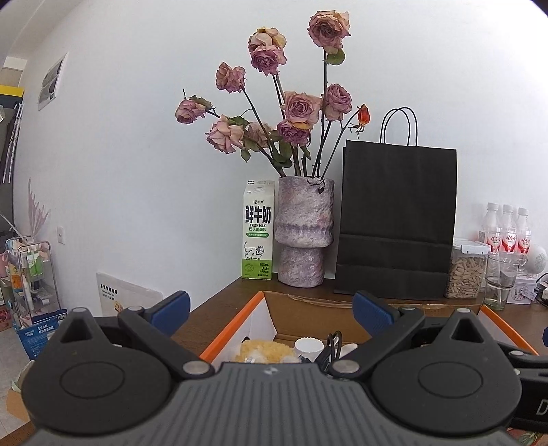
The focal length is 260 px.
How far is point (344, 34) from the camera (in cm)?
31.1
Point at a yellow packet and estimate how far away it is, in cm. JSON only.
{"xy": [265, 349], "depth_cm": 17.1}
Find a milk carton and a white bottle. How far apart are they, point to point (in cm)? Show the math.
Milk carton: at (257, 230), depth: about 59.5 cm
White bottle: at (309, 345), depth: about 30.4 cm
Gap in the image plane: about 16.8 cm
Depth gap = 59.5 - 30.4 = 29.1 cm
Distance = sqrt(gap in the image plane^2 + depth gap^2) = sqrt(16.8^2 + 29.1^2) = 33.6 cm
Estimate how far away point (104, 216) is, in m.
0.897
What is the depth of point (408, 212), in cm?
47.9
